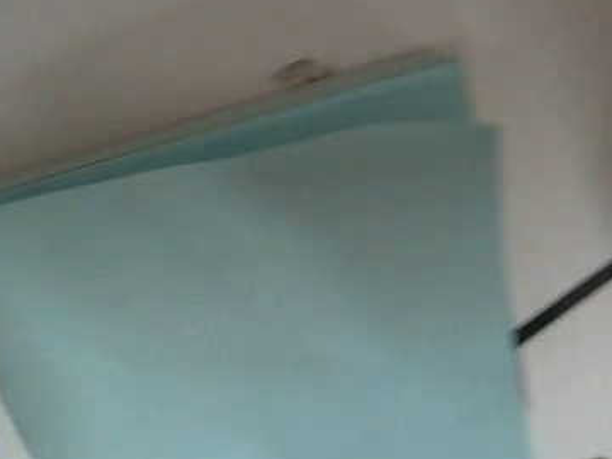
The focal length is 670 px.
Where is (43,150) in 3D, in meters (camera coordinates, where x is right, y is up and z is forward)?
(-0.039, 0.012, 0.099)

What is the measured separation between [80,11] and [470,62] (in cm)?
5.9

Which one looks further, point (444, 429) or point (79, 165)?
point (444, 429)

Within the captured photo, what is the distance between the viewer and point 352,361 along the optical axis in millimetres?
113

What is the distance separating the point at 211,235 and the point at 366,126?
28 millimetres

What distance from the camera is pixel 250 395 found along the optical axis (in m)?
0.111

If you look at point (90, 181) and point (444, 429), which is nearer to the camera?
point (90, 181)

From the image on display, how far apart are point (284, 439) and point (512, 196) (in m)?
0.056

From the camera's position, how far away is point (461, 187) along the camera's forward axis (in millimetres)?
107

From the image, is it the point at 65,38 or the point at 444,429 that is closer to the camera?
the point at 65,38

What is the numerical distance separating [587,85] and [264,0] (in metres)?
0.054

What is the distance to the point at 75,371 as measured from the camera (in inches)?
4.06

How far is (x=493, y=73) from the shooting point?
10.5cm

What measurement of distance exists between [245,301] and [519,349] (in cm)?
5.4

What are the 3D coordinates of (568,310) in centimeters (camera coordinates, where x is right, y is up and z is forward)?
(4.8, -1.5, 12.3)

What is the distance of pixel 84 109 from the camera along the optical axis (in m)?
0.098

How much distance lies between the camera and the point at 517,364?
0.407 ft

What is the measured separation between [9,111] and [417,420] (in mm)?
85

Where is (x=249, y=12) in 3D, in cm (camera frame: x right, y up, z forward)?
(-0.8, 3.2, 9.6)

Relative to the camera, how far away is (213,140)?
0.095 m

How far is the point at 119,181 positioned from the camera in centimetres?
9.4
